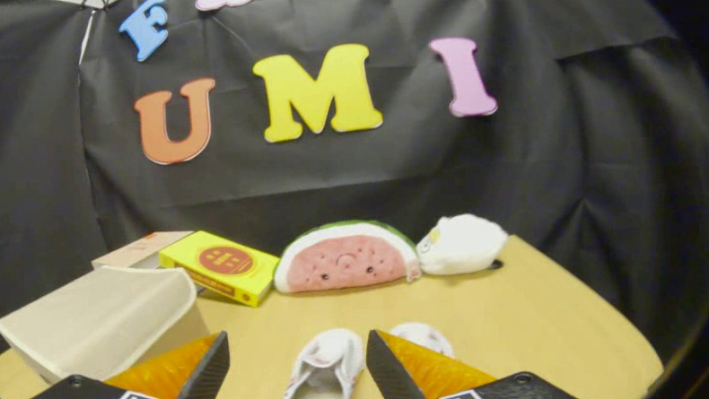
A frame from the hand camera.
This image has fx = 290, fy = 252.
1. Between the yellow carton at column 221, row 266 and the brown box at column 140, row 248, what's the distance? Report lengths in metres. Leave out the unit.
0.273
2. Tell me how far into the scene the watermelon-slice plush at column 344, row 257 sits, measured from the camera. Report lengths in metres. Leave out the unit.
0.573
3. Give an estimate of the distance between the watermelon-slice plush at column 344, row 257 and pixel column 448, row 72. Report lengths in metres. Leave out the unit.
0.729
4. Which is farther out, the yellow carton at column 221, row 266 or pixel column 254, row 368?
yellow carton at column 221, row 266
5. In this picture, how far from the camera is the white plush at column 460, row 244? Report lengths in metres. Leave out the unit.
0.567
